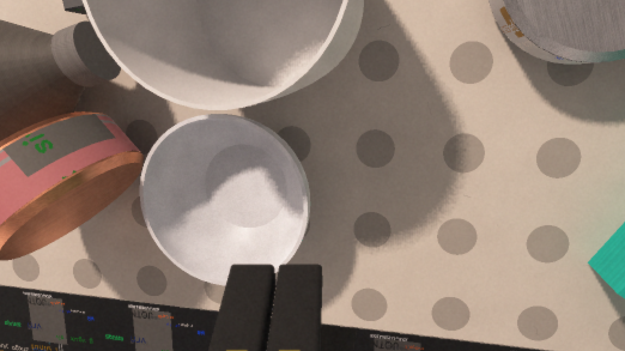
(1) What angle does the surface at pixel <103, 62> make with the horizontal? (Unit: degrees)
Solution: around 90 degrees
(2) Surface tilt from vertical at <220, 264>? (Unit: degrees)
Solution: around 21 degrees
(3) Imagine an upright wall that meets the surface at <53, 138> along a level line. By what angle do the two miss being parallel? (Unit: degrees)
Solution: around 30 degrees
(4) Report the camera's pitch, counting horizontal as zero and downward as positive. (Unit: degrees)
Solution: around 71 degrees
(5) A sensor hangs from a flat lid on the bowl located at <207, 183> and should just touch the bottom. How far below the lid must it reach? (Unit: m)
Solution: around 0.032 m
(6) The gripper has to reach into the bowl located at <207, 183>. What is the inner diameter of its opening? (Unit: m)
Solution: around 0.087 m
